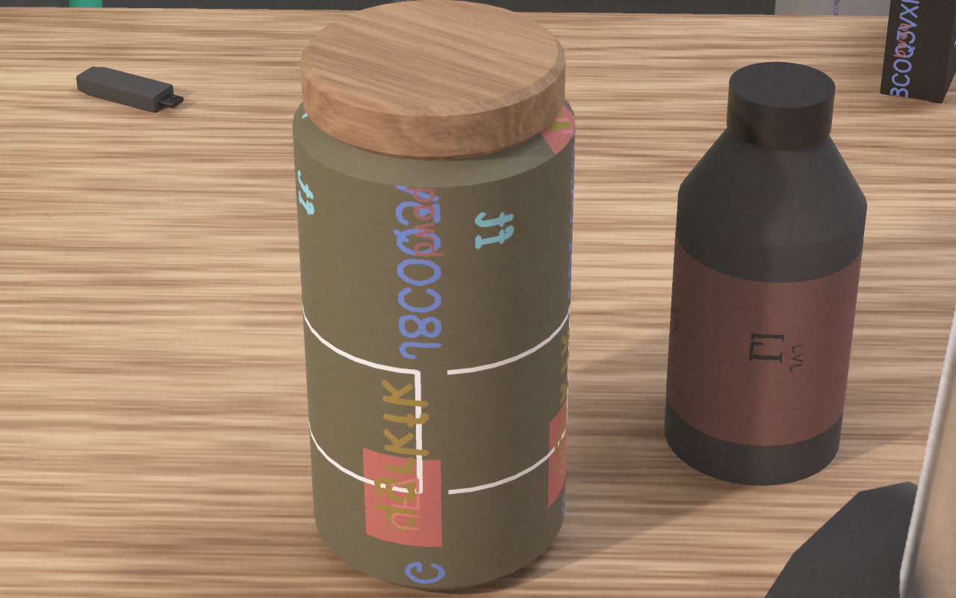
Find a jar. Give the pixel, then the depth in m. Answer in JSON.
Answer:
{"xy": [436, 288], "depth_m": 0.506}

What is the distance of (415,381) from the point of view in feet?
1.71

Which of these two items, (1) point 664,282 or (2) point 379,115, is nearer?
(2) point 379,115

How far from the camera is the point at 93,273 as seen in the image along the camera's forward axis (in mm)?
714

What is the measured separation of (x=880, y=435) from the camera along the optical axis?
63.0 cm

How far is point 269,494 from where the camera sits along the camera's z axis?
1.982ft

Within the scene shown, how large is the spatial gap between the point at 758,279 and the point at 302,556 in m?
0.15

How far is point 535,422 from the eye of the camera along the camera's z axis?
21.35 inches

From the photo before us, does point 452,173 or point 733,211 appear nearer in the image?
point 452,173

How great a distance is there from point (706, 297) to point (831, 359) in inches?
1.71

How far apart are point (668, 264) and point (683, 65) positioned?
16.9 cm

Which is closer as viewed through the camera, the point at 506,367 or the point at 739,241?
the point at 506,367

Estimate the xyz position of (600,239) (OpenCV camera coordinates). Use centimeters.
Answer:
(4.5, -2.2, 73.4)

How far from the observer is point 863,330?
682 mm

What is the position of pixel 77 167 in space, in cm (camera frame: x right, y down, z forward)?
(-15.7, -5.2, 78.3)

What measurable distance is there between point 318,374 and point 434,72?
0.09 meters

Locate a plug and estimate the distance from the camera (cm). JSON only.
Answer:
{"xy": [127, 89], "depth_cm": 82.4}

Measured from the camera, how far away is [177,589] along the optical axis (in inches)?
22.31

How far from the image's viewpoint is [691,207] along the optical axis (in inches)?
22.75
